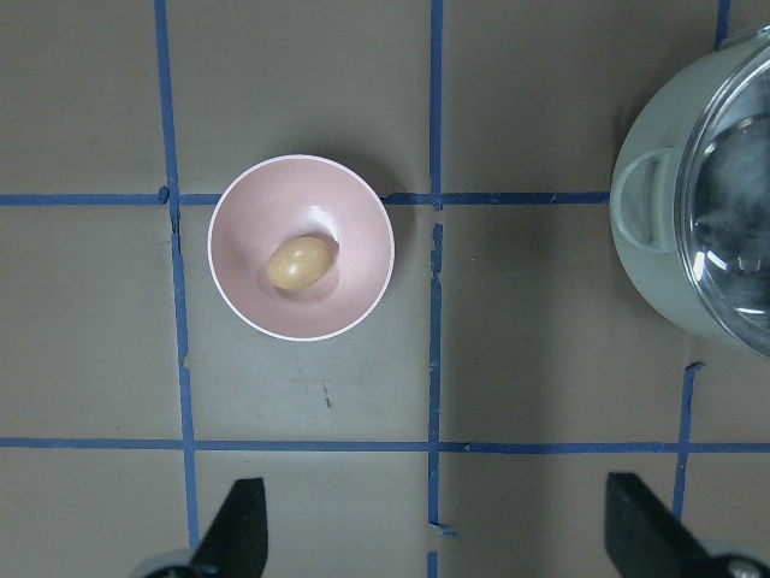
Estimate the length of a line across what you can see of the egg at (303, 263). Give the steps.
True size ≈ 4.3 cm
Endpoints: (283, 243), (319, 279)
Size in pixels = √((319 - 283)² + (279 - 243)²) = 51 px
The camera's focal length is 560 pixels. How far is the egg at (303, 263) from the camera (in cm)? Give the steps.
Depth = focal length · true size / size in pixels = 560 · 4.3 / 51 = 47.2 cm
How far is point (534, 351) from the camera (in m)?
0.520
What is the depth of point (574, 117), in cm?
48.5
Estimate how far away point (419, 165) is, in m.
0.496
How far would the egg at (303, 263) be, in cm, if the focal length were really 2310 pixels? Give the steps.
Depth = focal length · true size / size in pixels = 2310 · 4.3 / 51 = 194.8 cm
